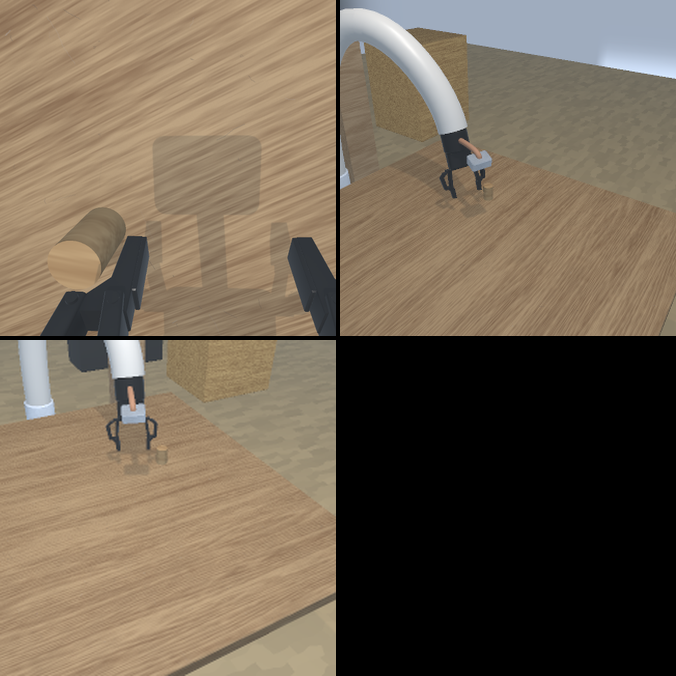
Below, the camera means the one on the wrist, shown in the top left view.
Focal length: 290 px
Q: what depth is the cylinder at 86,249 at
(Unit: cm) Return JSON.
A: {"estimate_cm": 15.0}
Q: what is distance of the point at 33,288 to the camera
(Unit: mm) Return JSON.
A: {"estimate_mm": 216}
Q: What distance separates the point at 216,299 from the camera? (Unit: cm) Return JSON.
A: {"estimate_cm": 19.6}
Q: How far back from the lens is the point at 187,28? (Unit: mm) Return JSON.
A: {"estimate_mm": 155}
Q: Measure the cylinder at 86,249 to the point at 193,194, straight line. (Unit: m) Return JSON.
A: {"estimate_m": 0.068}
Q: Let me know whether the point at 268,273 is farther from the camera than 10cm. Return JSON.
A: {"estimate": true}
